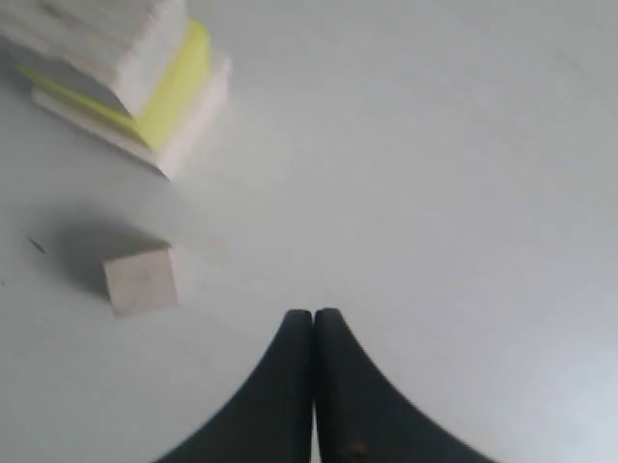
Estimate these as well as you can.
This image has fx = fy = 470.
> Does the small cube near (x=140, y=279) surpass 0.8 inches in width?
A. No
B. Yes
B.
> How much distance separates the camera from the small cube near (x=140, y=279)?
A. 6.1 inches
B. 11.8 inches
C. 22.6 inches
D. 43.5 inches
B.
